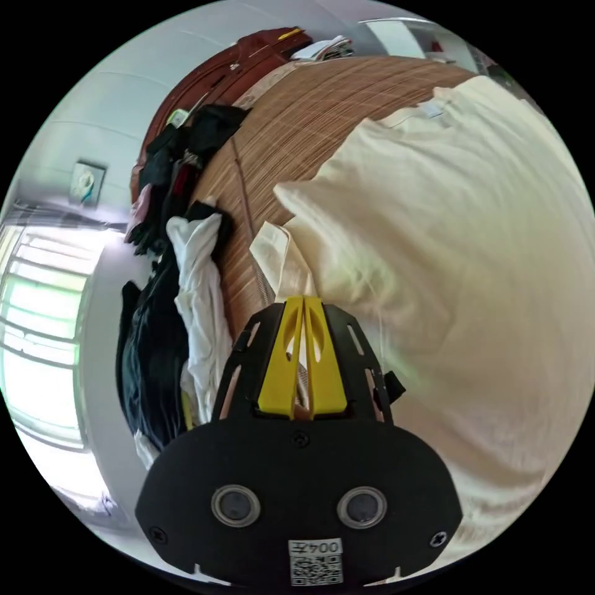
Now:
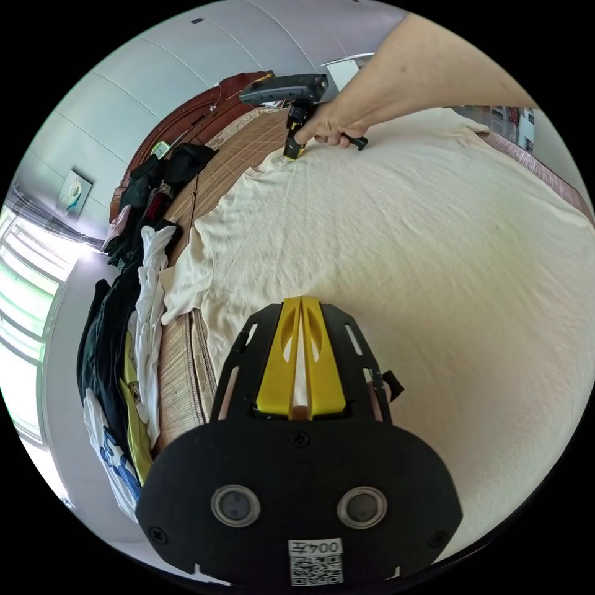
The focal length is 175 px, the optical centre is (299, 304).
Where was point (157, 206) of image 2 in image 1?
[184, 180]
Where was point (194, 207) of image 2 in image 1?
[245, 182]
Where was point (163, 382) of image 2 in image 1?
hidden
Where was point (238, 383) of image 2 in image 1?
on the gripper
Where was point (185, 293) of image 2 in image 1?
hidden
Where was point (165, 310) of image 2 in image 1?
hidden
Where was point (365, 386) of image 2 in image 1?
on the gripper
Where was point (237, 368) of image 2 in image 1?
on the gripper
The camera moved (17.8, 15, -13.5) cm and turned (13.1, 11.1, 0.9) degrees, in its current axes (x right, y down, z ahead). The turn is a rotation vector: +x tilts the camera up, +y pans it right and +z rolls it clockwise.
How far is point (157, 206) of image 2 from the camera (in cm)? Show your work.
Same point in image 1: (184, 180)
Lens distortion: too large to triangulate
Depth: about 92.0 cm
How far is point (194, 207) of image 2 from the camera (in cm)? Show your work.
Same point in image 1: (245, 182)
Lens distortion: too large to triangulate
Depth: about 54.8 cm
